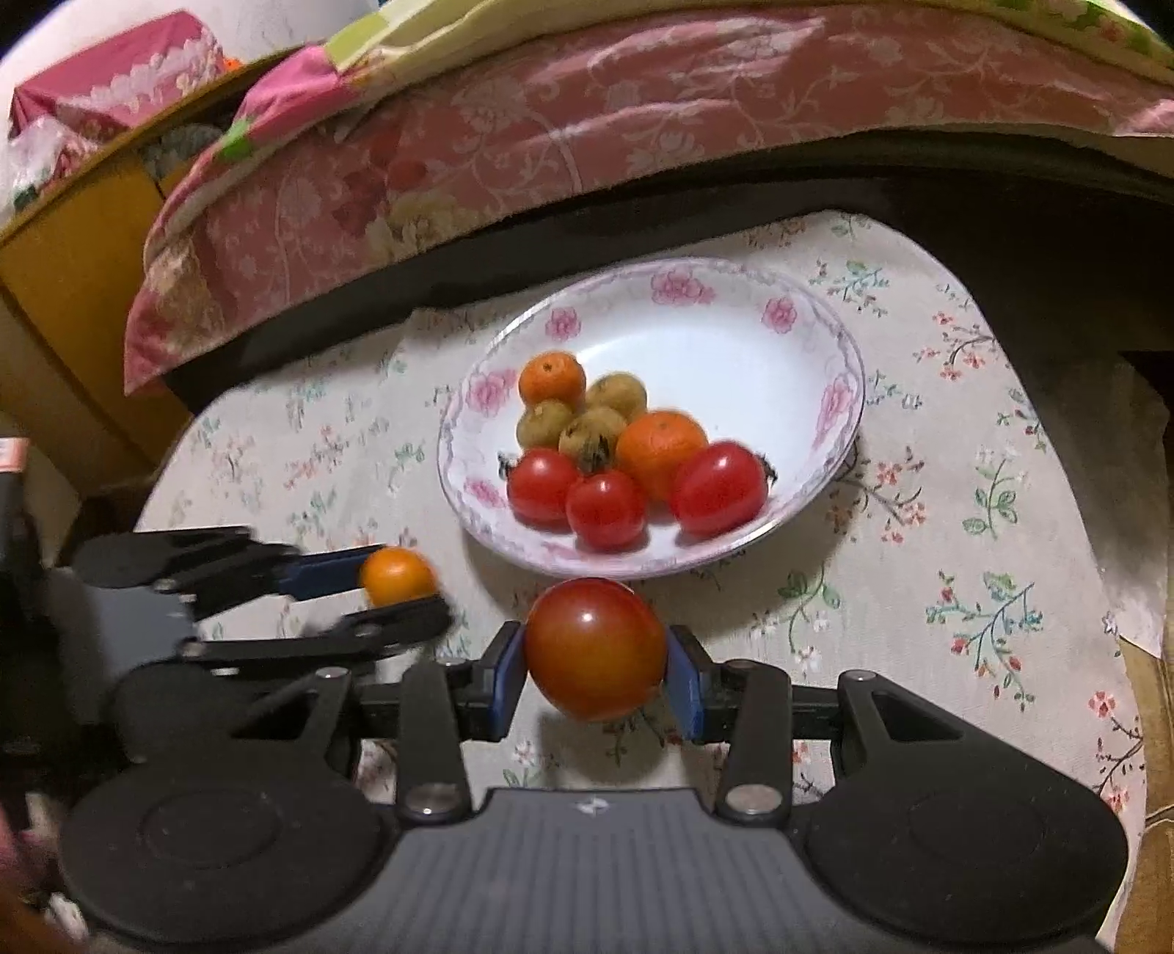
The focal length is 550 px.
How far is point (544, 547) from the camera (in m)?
0.200
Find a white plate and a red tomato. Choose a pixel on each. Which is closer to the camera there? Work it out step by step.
White plate: at (731, 346), depth: about 25.1 cm
Red tomato: at (719, 488), depth: about 17.6 cm
Compare the depths: 17.6 < 25.1
Answer: red tomato
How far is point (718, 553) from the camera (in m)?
0.165
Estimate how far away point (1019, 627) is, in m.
0.145
